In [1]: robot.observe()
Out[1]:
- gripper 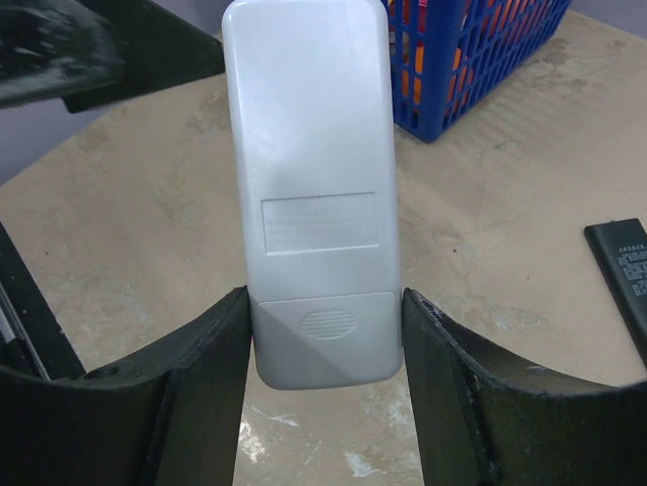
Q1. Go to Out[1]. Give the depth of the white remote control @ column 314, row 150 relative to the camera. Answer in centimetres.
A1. 13.0

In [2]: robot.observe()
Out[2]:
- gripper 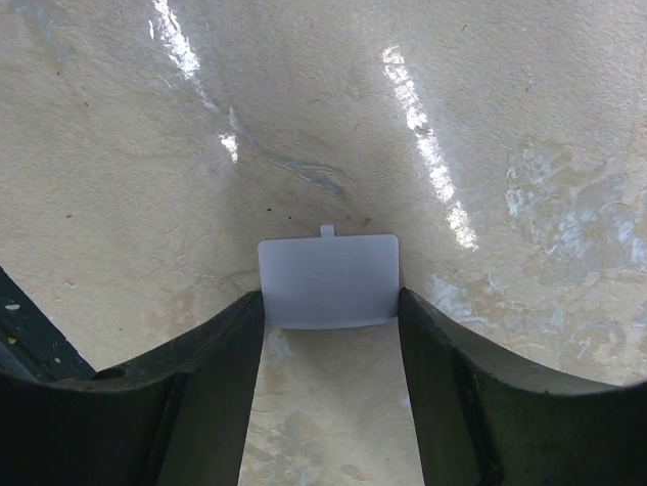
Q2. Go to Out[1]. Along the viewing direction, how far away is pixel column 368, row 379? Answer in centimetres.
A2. 14.2

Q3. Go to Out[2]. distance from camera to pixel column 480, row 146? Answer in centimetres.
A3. 13.0

